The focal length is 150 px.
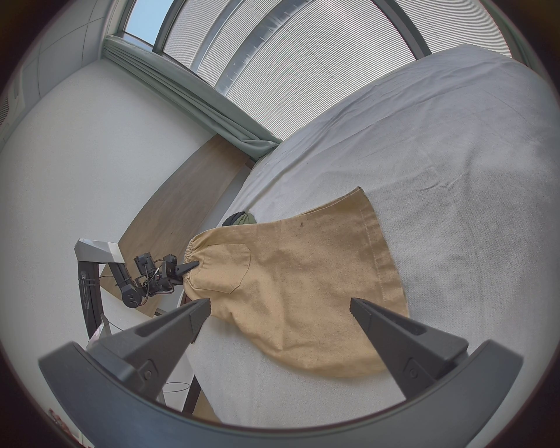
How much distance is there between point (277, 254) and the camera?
0.302 m

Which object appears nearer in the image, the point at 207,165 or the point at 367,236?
the point at 367,236

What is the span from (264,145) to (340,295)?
4.188ft

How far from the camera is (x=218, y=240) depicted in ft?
1.253

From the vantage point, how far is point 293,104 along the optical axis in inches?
37.83

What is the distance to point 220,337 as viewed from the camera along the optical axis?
0.298 meters

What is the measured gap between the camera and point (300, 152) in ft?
2.080

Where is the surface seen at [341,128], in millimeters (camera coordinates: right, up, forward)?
(229, 353, 475)

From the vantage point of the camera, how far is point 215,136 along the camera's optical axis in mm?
1201

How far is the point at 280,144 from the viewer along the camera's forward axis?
1162 millimetres

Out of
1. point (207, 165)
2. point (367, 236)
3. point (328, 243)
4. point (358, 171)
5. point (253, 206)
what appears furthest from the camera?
point (207, 165)

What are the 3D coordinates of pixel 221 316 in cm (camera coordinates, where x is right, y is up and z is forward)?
(-11.9, -19.0, 27.0)

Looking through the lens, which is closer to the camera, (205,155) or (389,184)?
(389,184)

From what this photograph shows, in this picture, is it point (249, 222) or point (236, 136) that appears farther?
point (236, 136)

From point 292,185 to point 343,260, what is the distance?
1.089 feet

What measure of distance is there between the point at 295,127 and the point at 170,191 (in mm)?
1068

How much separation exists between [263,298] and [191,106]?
1526mm

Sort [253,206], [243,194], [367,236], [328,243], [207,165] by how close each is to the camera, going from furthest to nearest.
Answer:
1. [207,165]
2. [243,194]
3. [253,206]
4. [328,243]
5. [367,236]

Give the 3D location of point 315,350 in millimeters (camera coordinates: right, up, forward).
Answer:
(46, -159, 154)

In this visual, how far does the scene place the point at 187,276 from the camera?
0.348m

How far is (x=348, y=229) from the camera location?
0.222 meters

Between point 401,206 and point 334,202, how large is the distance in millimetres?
117

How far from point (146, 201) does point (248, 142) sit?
0.907 metres
